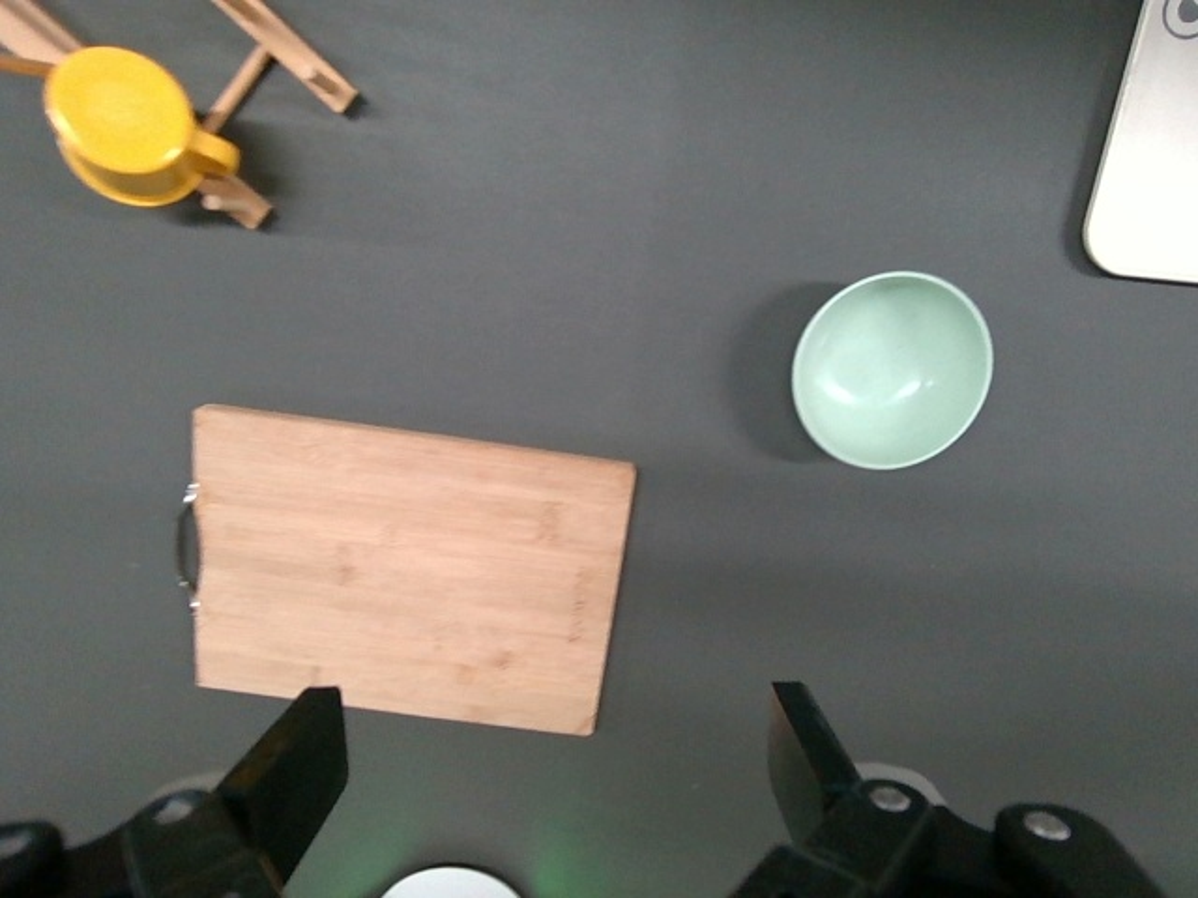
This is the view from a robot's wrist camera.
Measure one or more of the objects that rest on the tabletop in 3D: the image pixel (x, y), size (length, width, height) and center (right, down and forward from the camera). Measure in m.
1. light green bowl: [895, 367], [0.133, 0.124, 0.049], [0.202, -0.055, 0.514] m

